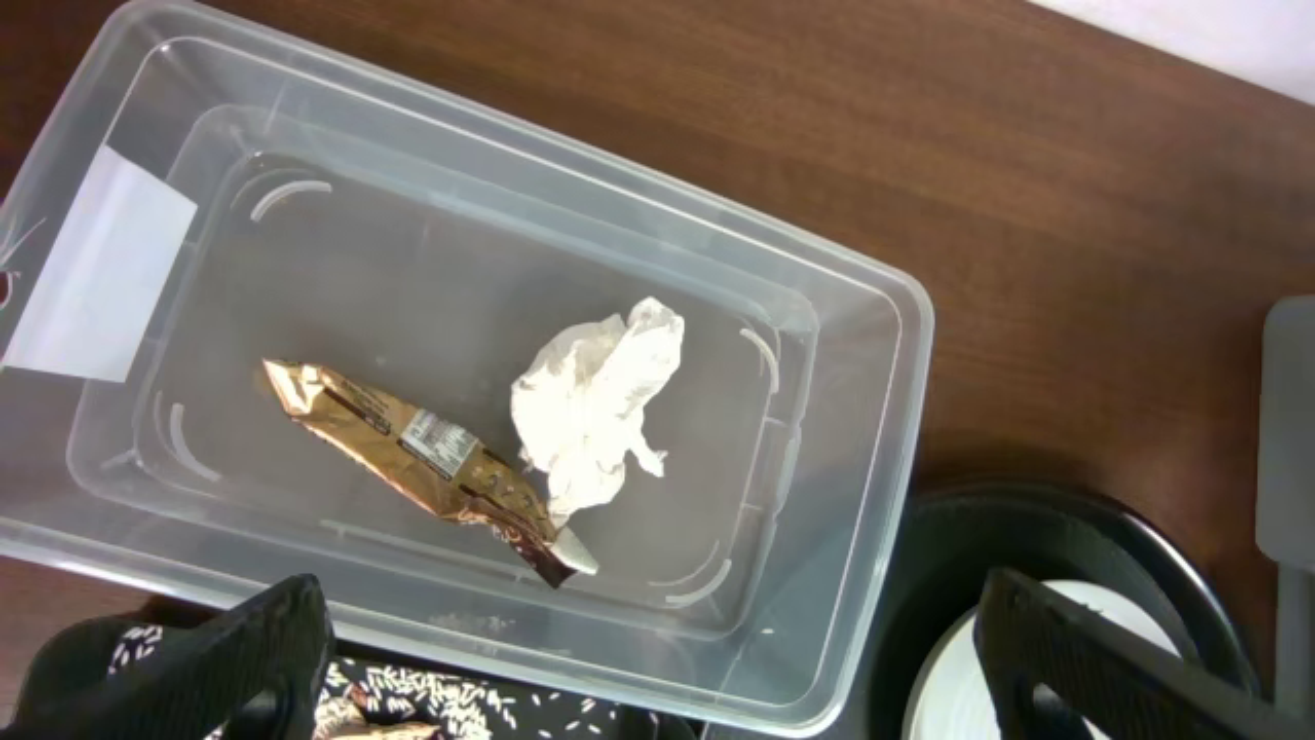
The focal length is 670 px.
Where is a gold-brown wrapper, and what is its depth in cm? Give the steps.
Position in the image: (422, 453)
Edges: (287, 361), (591, 569)
Size in the image = √((591 - 287)² + (569 - 361)²) = 368 px
Real size ≈ 15.9 cm
Depth = focal length × real size / size in the image = 670 × 15.9 / 368 = 28.9 cm
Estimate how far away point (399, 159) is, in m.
0.314
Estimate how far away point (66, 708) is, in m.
0.060
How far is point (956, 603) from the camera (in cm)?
37.9
